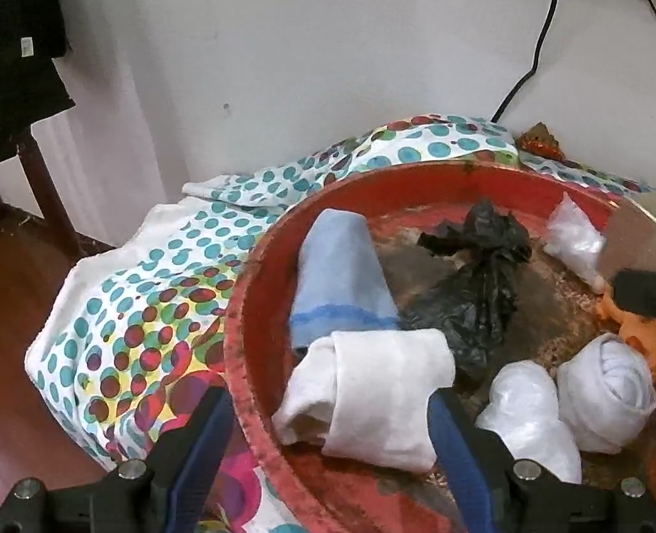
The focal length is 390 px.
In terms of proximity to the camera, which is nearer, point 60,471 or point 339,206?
point 339,206

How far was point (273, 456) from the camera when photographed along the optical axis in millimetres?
128

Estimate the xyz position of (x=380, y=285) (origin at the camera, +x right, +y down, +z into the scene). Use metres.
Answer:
(0.032, 0.011, 0.231)

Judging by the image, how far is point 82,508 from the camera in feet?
0.194

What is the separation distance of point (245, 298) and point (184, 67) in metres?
0.603

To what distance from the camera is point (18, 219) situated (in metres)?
1.635

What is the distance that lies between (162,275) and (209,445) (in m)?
0.397

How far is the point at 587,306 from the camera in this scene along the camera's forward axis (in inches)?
8.88

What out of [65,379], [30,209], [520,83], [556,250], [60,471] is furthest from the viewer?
[30,209]

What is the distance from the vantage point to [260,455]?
0.129 metres

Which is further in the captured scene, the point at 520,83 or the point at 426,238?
the point at 520,83

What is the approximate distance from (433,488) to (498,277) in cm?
11.9

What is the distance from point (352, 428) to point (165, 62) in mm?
731

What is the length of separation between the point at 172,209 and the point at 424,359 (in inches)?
21.62

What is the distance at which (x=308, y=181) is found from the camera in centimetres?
52.5

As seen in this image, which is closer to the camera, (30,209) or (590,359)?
(590,359)

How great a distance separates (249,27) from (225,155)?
26.0cm

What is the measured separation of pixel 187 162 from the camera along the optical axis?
29.78 inches

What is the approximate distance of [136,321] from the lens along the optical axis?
372 millimetres

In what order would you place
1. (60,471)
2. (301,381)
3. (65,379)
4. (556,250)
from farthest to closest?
(60,471)
(65,379)
(556,250)
(301,381)

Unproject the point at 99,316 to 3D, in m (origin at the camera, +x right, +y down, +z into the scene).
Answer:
(-0.270, 0.056, 0.398)

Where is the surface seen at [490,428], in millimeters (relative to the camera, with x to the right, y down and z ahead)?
(68, 66, 140)

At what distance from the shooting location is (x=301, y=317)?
0.627 feet
